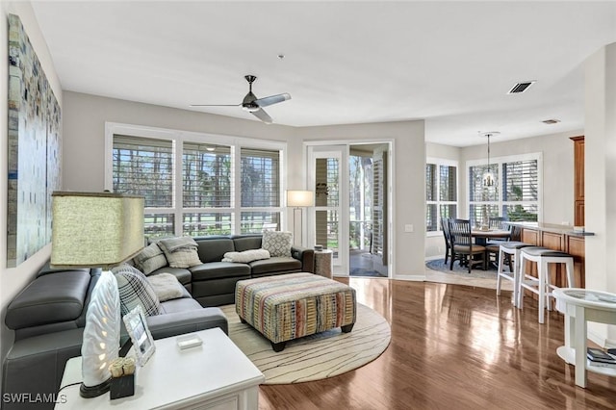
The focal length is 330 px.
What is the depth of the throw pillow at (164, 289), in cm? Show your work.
Opposite edges: (155, 293), (184, 287)
True size ≈ 28.1 cm
Size in pixels = sqrt((184 - 155)^2 + (293 - 287)^2) = 30 px
Distance from the camera = focal length * true size / size in pixels = 330 * 28.1 / 30 = 309.1 cm
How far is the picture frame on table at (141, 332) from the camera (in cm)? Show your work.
Opposite edges: (132, 309), (148, 361)
True size ≈ 25.1 cm
Size in pixels = sqrt((148 - 132)^2 + (361 - 309)^2) = 54 px
Distance from the camera = focal length * true size / size in pixels = 330 * 25.1 / 54 = 153.4 cm
